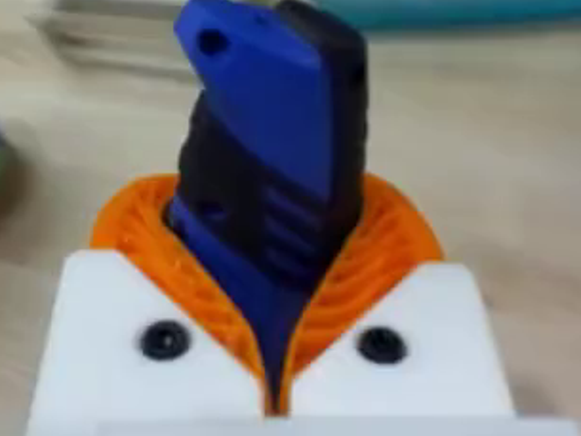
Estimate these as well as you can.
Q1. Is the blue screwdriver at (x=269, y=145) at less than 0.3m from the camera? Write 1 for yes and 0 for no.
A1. 1

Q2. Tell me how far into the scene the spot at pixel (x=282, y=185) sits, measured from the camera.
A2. 0.17m

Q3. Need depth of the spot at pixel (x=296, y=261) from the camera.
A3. 0.17m

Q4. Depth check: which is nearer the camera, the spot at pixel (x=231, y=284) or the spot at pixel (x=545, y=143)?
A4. the spot at pixel (x=231, y=284)

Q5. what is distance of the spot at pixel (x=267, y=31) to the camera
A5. 0.16m

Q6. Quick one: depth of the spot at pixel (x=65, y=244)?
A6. 0.52m

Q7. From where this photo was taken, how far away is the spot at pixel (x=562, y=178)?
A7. 0.46m

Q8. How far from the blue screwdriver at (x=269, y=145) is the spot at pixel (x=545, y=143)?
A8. 0.37m

